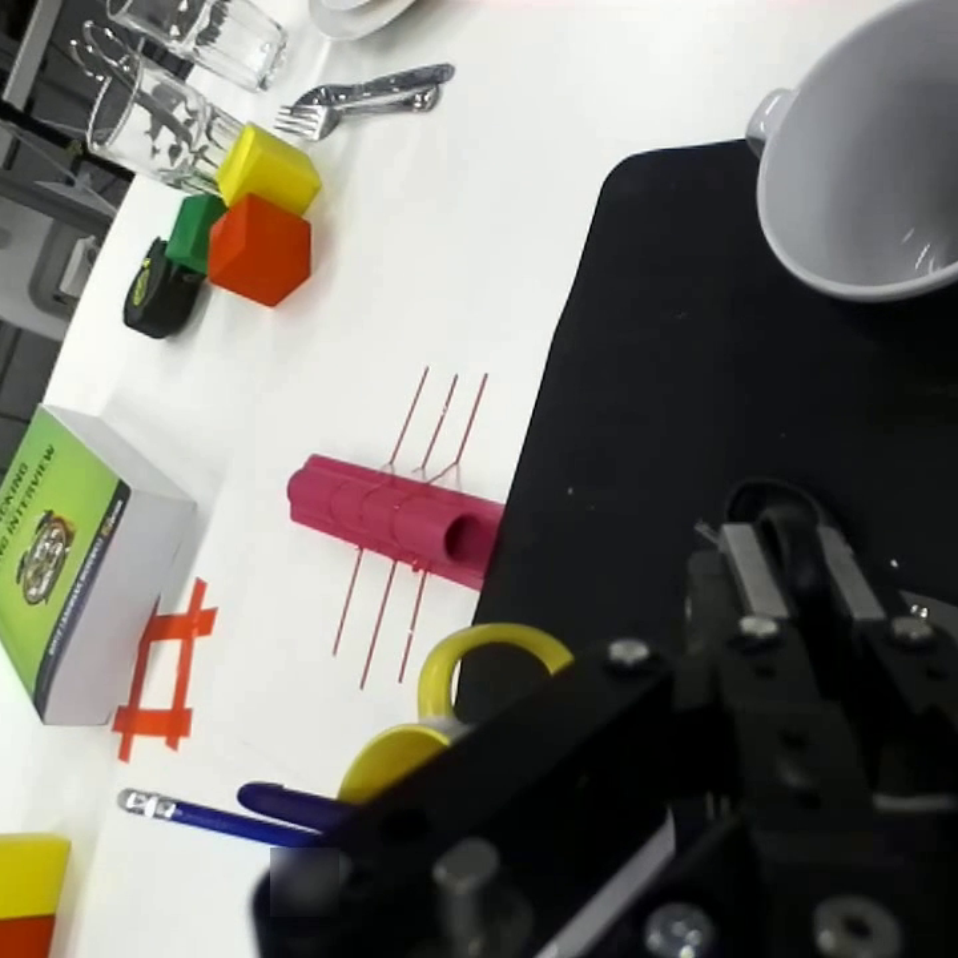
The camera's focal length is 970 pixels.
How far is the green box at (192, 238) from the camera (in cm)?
71.1
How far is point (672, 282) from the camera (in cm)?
43.3
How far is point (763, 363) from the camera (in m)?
0.39
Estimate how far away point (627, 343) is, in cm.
44.1
